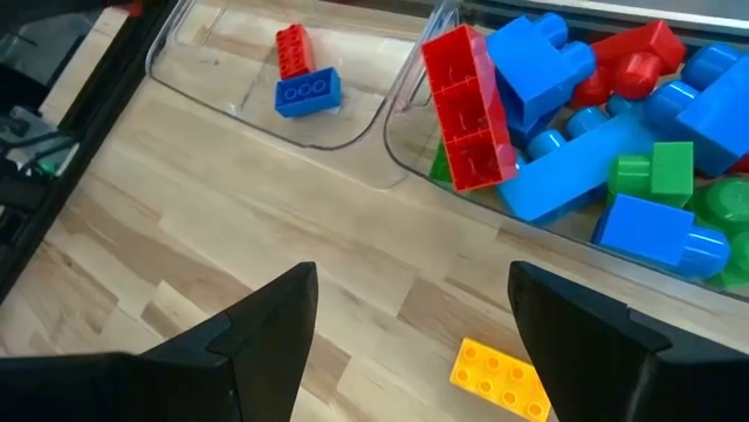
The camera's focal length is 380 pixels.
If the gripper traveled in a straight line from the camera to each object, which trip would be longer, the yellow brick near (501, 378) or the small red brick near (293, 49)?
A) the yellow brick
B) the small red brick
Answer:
B
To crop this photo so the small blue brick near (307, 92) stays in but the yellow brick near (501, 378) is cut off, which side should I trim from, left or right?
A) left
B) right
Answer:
B
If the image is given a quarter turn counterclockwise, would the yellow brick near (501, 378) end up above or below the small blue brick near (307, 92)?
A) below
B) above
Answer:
B
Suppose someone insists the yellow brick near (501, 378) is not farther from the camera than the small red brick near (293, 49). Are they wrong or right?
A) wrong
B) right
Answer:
B
